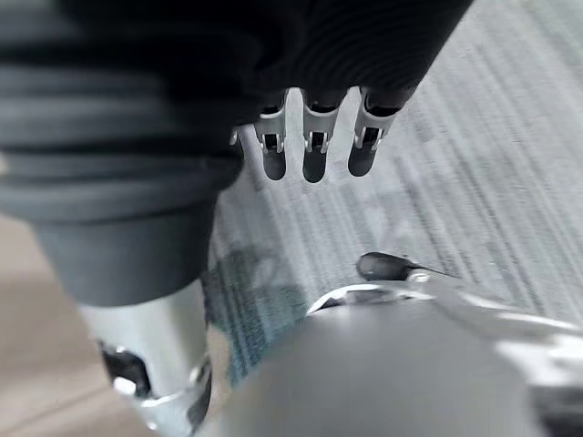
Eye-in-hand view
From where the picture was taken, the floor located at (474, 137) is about 541 mm away.
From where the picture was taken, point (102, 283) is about 61 mm away.
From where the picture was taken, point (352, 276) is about 554 mm away.
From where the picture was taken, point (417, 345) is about 144 mm away.
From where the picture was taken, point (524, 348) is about 143 mm away.
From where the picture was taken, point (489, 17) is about 572 mm away.
